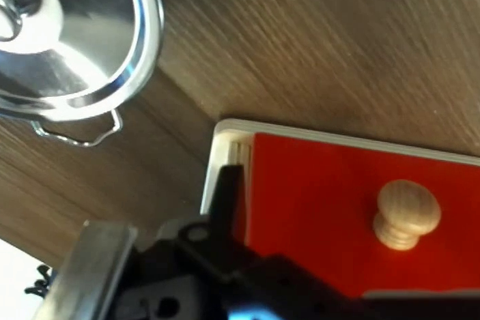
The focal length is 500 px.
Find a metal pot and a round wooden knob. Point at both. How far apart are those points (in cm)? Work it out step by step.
Metal pot: at (11, 2), depth ≈ 15.6 cm
Round wooden knob: at (409, 210), depth ≈ 18.1 cm
Difference across the image ≈ 14.6 cm
Depth difference = 18.1 - 15.6 = 2.5 cm
Total distance = √(difference across the image² + depth difference²) = √(14.6² + 2.5²) = 14.8 cm
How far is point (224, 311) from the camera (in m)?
0.098
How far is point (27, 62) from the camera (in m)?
0.172
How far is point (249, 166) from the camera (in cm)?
20.7
